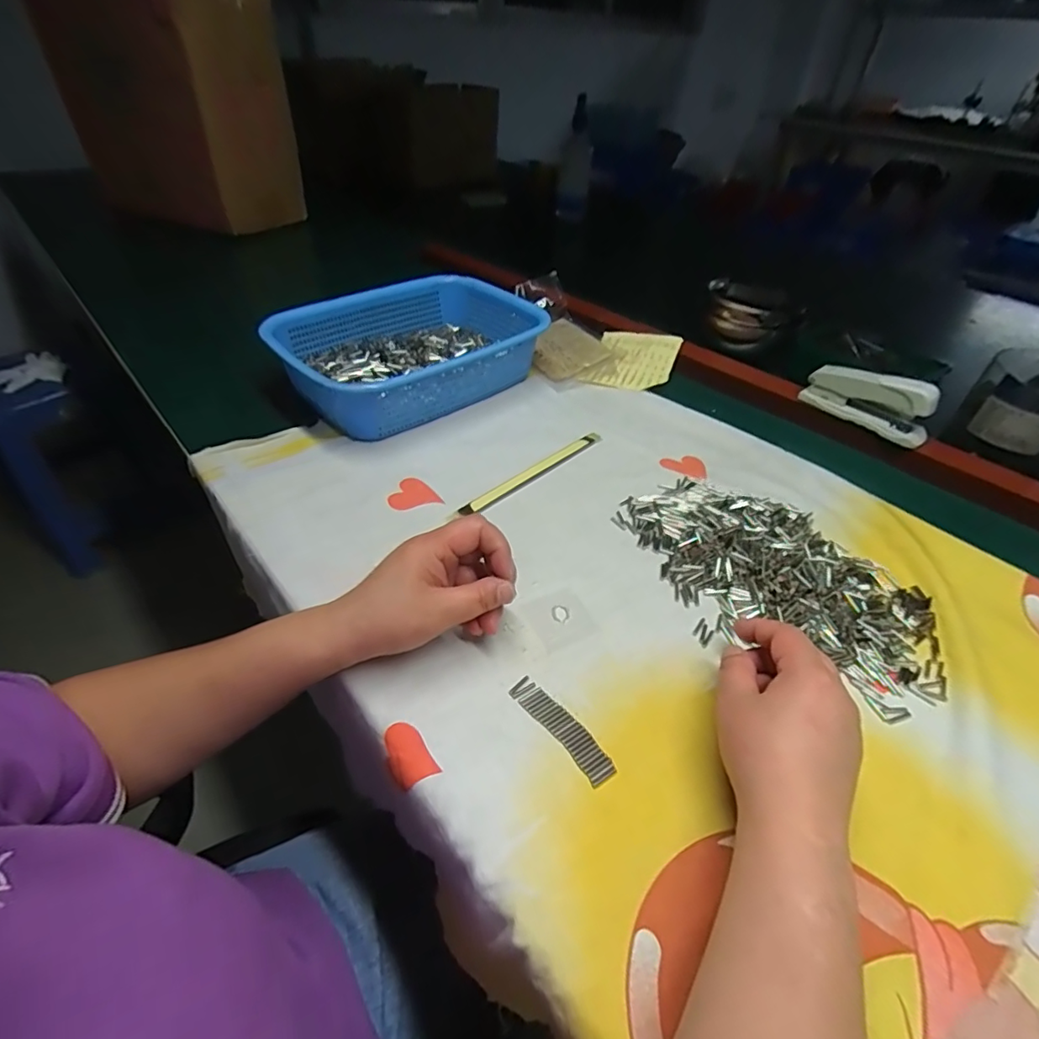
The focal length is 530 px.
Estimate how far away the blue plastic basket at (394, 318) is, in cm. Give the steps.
Opposite edges: (288, 377), (549, 315)
Actual size ≈ 31.6 cm
Apparent size = √((549 − 288)² + (377 − 315)²) = 268 px
Distance from the camera = focal length × actual size / apparent size = 530 × 31.6 / 268 = 62.5 cm
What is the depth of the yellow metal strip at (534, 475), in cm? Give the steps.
Opposite edges: (461, 515), (599, 435)
Actual size ≈ 15.4 cm
Apparent size = √((599 − 461)² + (515 − 435)²) = 160 px
Distance from the camera = focal length × actual size / apparent size = 530 × 15.4 / 160 = 51.0 cm
